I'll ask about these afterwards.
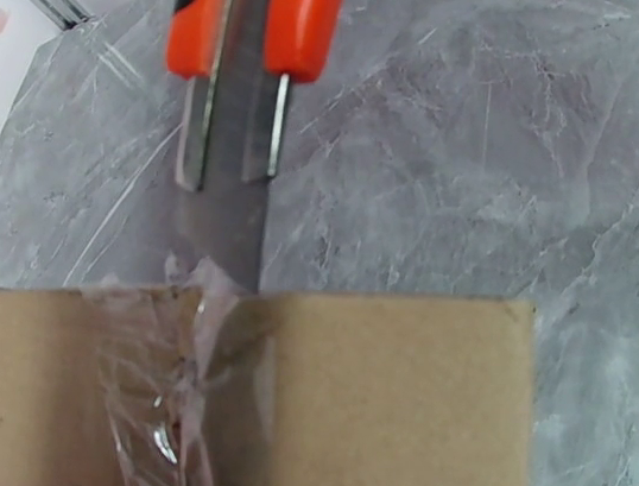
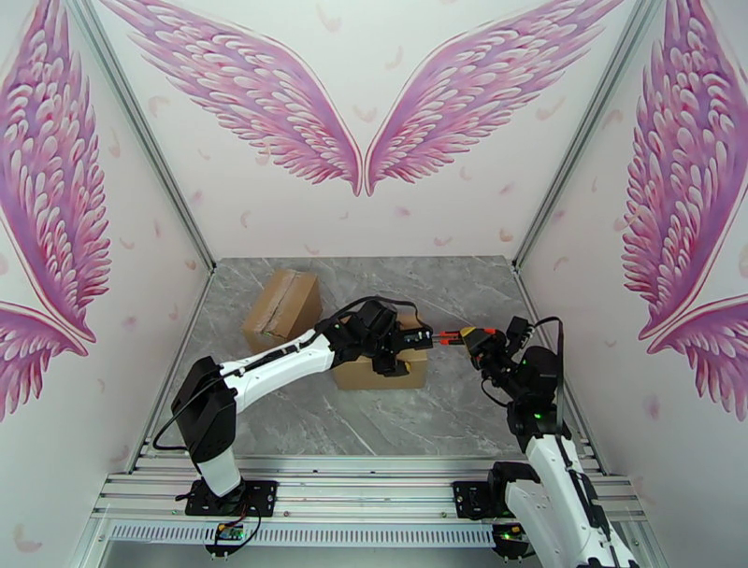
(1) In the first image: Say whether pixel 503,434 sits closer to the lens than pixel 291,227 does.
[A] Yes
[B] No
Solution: A
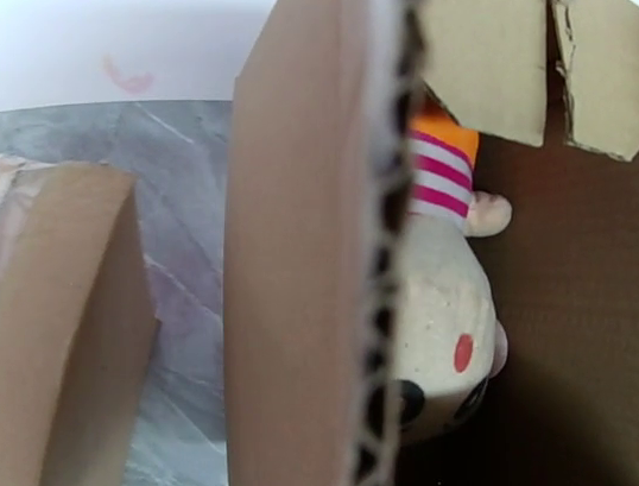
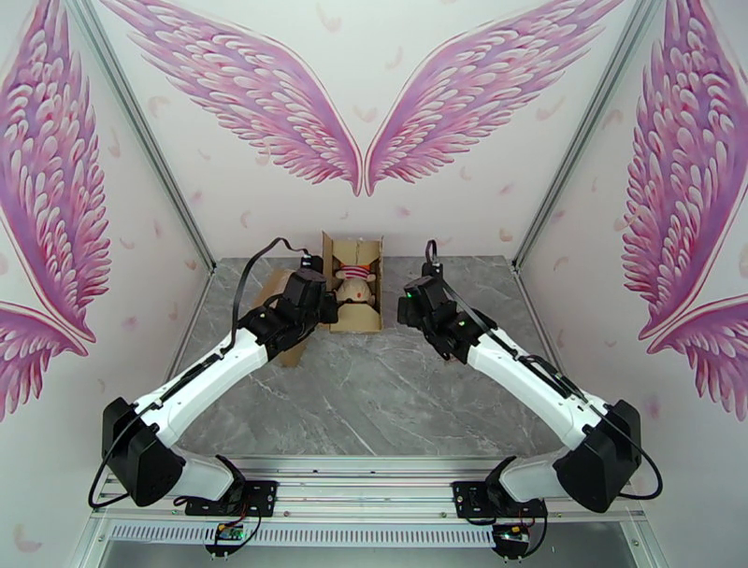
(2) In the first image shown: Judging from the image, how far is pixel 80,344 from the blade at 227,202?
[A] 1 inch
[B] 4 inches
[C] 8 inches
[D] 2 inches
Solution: D
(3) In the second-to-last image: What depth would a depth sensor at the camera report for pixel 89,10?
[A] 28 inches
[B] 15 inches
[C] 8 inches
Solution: B
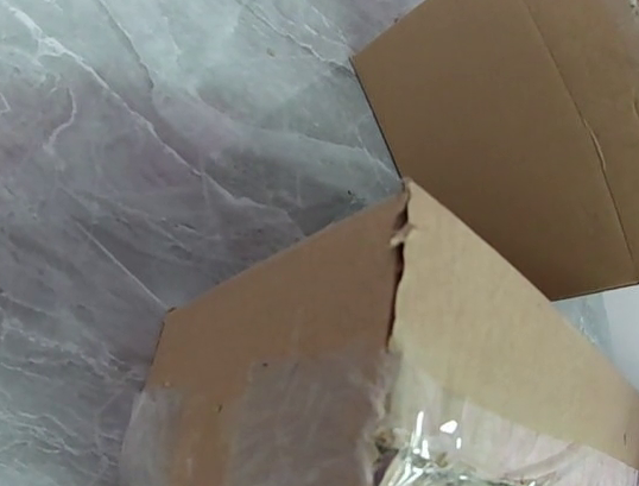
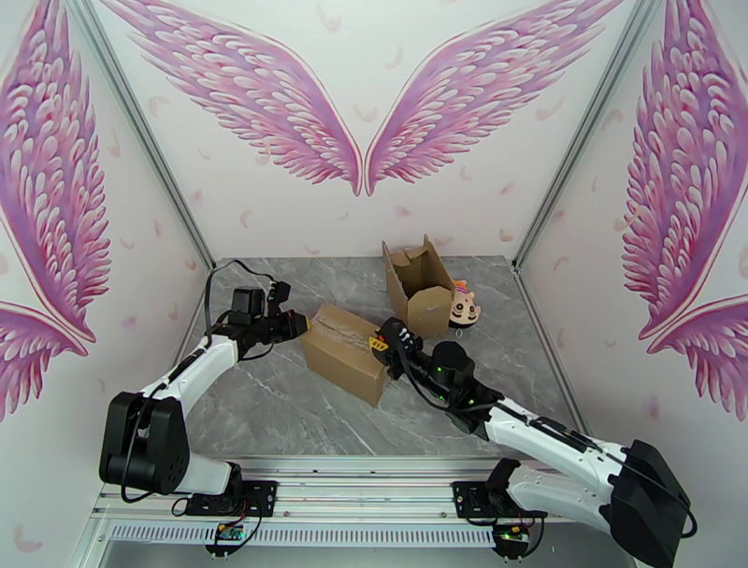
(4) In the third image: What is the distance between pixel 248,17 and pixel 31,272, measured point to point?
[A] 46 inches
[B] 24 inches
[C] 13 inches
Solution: C
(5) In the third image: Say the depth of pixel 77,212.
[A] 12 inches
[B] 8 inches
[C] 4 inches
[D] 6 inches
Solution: B
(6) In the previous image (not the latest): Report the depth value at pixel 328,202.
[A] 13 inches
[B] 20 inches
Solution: A
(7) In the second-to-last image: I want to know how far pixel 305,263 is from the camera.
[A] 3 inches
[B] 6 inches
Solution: B
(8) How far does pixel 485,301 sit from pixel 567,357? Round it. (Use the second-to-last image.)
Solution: 2 inches
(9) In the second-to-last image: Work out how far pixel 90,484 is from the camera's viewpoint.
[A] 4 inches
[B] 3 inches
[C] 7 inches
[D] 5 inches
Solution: C
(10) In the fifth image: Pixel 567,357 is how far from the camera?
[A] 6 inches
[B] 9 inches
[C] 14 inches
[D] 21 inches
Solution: A
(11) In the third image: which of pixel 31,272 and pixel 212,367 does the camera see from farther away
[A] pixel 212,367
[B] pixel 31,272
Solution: A
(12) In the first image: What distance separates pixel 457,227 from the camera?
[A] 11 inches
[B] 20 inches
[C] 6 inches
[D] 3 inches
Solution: A
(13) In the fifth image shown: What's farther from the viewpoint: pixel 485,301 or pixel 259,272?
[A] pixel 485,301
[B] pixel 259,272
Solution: B
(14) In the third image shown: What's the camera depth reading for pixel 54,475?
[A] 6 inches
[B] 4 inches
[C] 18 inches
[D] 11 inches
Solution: A
